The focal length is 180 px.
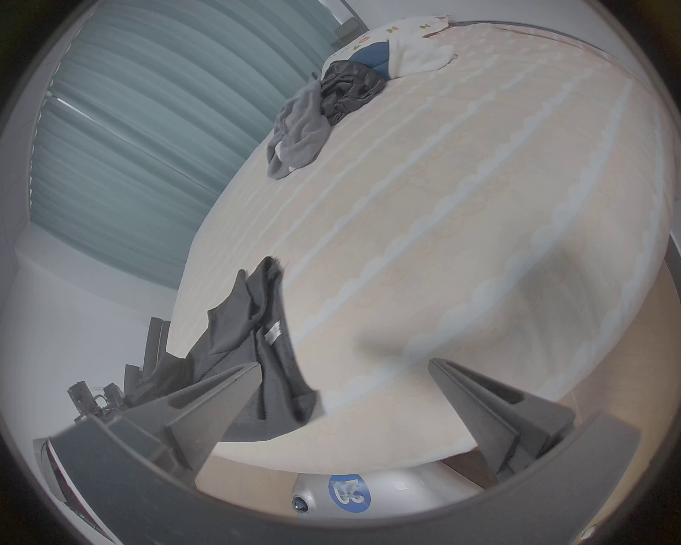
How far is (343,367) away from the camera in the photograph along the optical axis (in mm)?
142

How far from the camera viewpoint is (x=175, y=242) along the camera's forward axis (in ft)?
5.11

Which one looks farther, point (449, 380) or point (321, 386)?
point (321, 386)

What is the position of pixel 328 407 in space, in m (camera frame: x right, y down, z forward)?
(-0.010, 0.114, 0.136)

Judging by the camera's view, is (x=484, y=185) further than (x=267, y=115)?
No

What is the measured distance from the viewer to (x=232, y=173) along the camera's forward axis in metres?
1.32

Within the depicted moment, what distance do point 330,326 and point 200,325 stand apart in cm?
45.3

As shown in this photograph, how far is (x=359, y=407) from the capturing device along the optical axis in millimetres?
122

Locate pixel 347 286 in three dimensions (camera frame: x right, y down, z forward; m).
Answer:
(0.007, 0.012, 0.171)

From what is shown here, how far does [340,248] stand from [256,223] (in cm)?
27.2

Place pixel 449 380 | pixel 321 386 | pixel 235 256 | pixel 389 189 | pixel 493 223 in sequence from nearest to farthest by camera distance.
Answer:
pixel 449 380 → pixel 493 223 → pixel 321 386 → pixel 389 189 → pixel 235 256

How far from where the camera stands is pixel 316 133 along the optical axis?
30.7 cm

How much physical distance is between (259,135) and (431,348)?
1712 mm

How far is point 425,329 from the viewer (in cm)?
11.6

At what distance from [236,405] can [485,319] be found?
5.64 inches

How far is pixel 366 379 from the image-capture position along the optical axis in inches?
5.02

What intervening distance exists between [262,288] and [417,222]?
200mm

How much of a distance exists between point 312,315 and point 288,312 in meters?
0.04

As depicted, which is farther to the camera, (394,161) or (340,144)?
(340,144)

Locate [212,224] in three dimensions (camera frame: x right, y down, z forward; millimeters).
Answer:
(-656, -252, 812)

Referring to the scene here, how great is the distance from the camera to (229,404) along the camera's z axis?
0.06 metres

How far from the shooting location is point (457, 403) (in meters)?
0.06

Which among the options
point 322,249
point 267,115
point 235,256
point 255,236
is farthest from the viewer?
point 267,115
